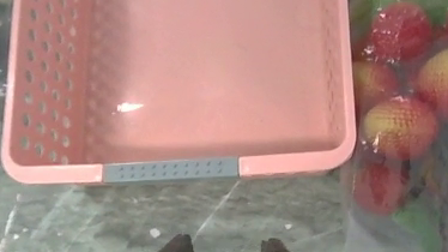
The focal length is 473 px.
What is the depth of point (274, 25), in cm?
36.6
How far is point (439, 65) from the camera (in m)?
0.264
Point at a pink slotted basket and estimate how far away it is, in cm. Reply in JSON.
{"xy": [44, 38], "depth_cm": 32.4}
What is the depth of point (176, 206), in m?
0.349
